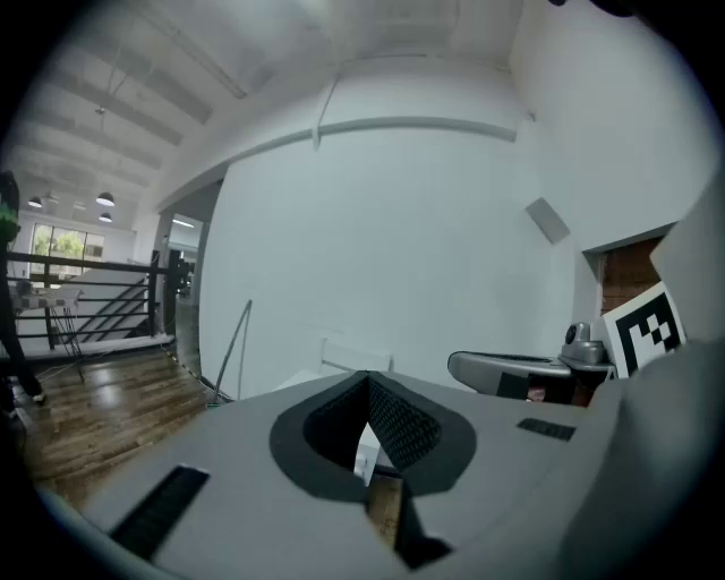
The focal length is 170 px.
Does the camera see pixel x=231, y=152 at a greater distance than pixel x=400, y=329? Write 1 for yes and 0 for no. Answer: 1
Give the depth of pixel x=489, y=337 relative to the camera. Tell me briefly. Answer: Maybe 63.0 cm.
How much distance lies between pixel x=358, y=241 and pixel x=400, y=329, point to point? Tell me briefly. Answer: About 44.4 cm, straight-line.
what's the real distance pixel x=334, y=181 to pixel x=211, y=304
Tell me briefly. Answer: approx 124.9 cm
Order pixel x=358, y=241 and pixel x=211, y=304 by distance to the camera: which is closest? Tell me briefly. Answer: Pixel x=358, y=241, I think.
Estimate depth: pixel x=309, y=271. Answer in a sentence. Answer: I'd estimate 84.7 cm.
